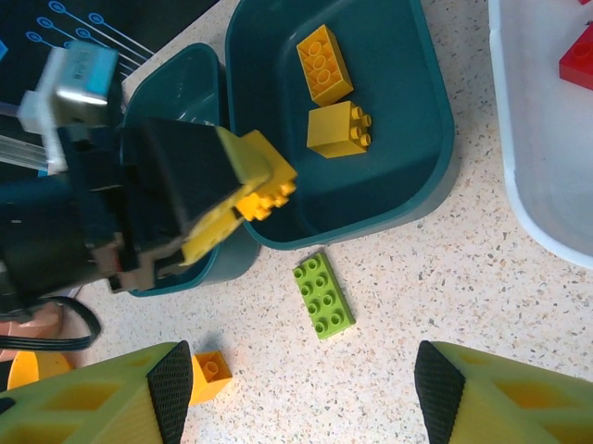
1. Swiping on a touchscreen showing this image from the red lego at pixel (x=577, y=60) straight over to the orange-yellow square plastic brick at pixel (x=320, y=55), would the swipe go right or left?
left
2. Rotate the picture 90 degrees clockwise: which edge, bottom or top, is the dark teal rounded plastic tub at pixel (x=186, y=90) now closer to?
top
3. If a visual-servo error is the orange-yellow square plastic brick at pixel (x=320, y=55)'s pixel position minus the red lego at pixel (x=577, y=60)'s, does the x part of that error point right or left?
left
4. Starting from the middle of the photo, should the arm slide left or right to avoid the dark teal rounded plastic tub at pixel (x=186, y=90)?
right
